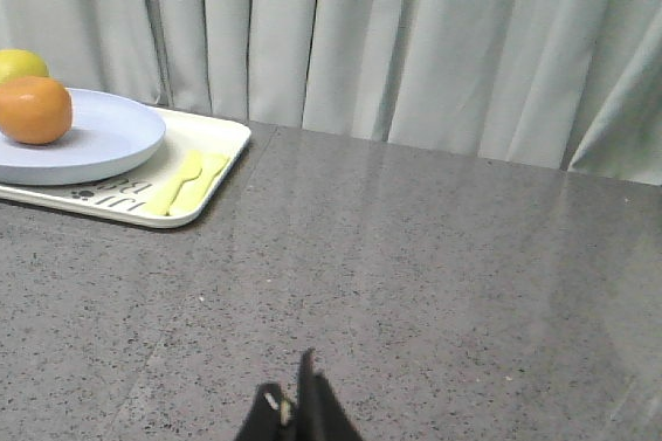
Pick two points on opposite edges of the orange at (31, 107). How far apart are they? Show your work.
True size ≈ 6.3 cm
Opposite edges: (31, 76), (31, 143)
Size in pixels = 143 − 76 = 67 px
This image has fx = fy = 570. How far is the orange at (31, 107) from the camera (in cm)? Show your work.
Distance from the camera = focal length × true size ÷ size in pixels = 570 × 6.3 ÷ 67 = 53.6 cm
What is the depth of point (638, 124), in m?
0.693
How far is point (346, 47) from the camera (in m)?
0.684
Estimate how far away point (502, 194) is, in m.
0.640
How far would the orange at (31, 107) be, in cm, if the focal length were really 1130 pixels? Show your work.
Distance from the camera = focal length × true size ÷ size in pixels = 1130 × 6.3 ÷ 67 = 106.3 cm
